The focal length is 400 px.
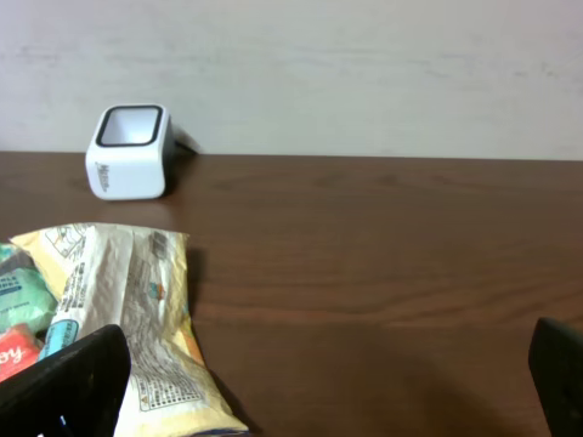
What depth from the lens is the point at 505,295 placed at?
0.342m

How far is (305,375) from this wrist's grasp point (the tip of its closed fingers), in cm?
20.5

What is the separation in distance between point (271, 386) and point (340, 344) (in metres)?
0.062

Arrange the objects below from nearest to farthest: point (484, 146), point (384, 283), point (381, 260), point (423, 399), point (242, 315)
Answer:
point (423, 399)
point (242, 315)
point (384, 283)
point (381, 260)
point (484, 146)

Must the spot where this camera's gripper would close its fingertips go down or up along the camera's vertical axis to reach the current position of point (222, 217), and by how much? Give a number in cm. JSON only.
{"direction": "up", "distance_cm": 3.5}

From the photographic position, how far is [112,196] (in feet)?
1.624

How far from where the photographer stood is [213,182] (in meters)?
0.548

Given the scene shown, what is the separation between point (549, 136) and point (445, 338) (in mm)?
434

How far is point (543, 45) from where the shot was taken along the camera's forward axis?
1.652ft

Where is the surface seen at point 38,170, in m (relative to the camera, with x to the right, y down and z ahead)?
(-0.363, -0.069, 0.594)

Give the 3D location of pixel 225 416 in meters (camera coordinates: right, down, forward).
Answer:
(-0.038, 0.114, 0.230)

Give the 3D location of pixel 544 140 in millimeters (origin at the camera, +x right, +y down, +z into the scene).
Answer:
(387, -120, 569)

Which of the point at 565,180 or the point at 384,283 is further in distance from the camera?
the point at 565,180

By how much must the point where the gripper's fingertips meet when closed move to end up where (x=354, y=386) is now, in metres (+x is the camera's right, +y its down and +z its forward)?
(0.037, 0.084, 0.179)

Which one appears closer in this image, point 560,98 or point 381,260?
point 381,260

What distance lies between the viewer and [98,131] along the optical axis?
501mm

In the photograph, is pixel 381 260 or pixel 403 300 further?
pixel 381 260

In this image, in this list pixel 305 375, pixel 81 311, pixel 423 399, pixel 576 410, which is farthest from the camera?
pixel 305 375

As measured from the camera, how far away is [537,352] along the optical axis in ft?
0.291

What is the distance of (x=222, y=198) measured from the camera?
0.507 meters

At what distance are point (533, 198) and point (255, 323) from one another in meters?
0.397

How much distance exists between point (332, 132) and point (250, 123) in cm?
12.3

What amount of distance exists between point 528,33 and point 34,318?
631 millimetres

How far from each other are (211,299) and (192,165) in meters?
0.296

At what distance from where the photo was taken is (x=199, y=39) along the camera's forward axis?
1.774ft

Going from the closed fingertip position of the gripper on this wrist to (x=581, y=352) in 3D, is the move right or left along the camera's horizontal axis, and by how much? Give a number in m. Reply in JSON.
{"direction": "right", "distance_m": 0.050}

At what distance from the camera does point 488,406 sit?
0.835 feet
